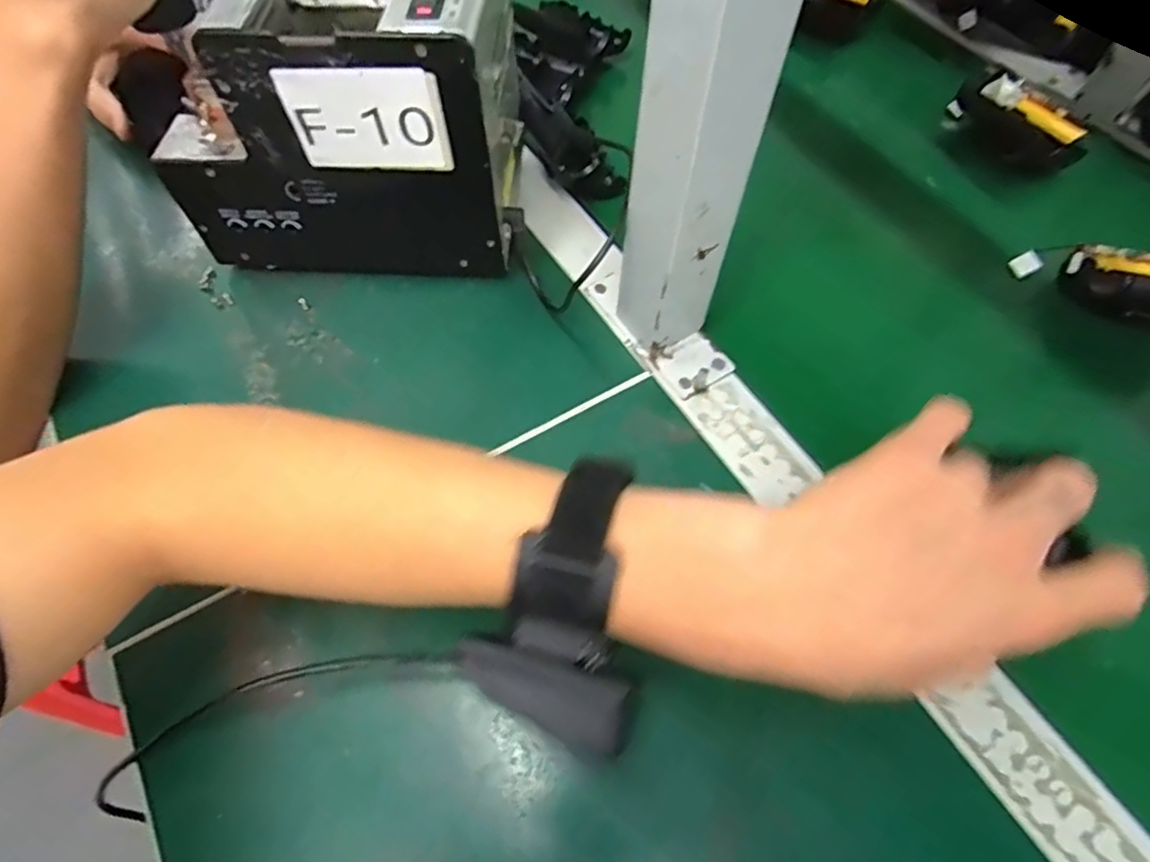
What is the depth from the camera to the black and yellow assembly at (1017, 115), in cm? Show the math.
Opposite edges: (962, 84), (1075, 162)
Real size parallel to the image plane: about 10.2 cm
Apparent size = sqrt((1075 - 962)^2 + (162 - 84)^2) = 137 px
Focal length: about 620 px
Distance = focal length * real size / apparent size = 620 * 10.2 / 137 = 46.2 cm
